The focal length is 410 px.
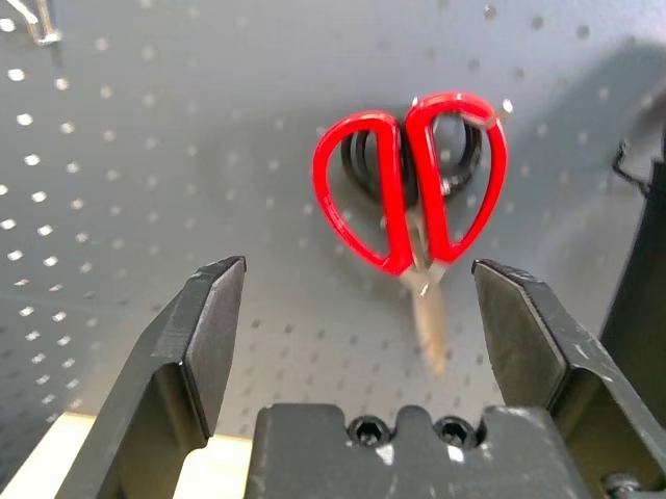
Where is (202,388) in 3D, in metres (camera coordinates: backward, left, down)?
(-0.090, 0.028, 0.030)

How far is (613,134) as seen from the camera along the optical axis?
22.6 cm

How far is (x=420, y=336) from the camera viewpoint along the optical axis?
294mm

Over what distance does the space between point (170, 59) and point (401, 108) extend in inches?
4.88

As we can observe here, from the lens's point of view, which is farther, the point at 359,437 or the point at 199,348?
the point at 199,348

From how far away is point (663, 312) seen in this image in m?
0.181

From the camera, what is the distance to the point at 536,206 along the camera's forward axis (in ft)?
0.808

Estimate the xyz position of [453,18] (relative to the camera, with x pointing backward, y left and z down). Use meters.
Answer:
(-0.202, -0.060, -0.115)

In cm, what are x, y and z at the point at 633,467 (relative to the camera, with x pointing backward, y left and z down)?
(-6.7, -4.9, 3.5)

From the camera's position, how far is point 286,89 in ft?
0.718

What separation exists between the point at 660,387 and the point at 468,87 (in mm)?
170

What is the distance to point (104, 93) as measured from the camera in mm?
222

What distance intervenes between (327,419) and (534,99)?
8.56 inches

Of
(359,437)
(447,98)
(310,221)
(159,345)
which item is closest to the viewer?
(359,437)

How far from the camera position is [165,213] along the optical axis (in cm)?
25.3

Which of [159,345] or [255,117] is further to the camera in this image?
[255,117]

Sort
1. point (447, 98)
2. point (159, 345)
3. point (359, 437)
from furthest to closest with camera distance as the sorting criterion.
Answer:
point (447, 98) > point (159, 345) > point (359, 437)

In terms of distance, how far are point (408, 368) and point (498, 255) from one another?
0.357 feet

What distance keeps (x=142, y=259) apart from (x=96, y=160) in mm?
67

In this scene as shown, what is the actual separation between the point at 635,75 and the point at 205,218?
0.250 metres

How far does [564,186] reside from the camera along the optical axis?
0.788 ft

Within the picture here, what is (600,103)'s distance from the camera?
0.716 ft
